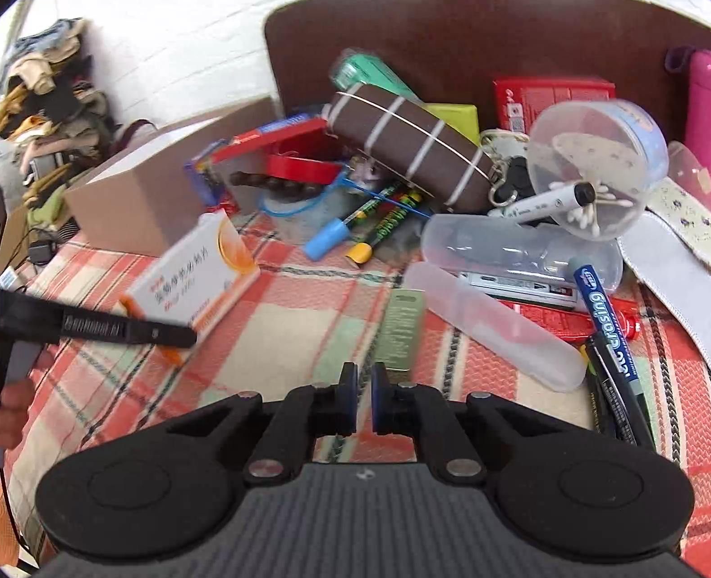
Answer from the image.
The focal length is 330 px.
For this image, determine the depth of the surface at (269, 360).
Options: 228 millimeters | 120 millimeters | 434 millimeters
228 millimeters
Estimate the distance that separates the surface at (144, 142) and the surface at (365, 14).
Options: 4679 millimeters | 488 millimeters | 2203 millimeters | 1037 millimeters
488 millimeters
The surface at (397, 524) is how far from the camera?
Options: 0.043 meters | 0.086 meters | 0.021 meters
0.043 meters
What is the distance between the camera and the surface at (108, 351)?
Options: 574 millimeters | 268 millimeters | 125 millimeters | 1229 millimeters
268 millimeters
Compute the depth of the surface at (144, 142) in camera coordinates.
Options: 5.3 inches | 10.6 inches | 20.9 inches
20.9 inches
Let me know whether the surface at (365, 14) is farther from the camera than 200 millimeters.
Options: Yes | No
Yes
